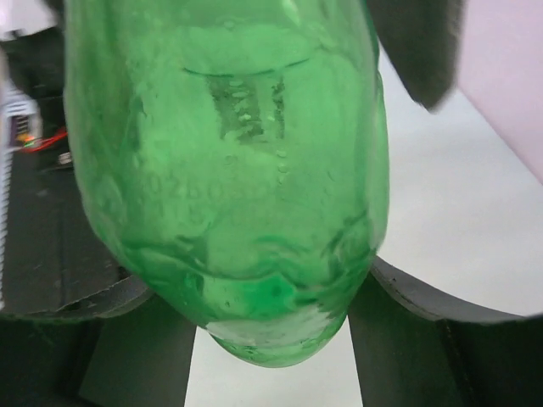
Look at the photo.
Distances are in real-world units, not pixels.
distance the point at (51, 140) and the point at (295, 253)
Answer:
about 51.0 cm
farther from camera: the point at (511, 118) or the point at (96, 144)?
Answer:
the point at (511, 118)
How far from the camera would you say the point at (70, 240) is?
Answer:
about 39.7 cm
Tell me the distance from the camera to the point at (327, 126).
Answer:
about 6.7 cm
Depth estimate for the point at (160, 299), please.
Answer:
about 9.0 cm
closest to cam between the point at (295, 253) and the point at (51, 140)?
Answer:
the point at (295, 253)
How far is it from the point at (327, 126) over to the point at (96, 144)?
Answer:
about 4.6 cm
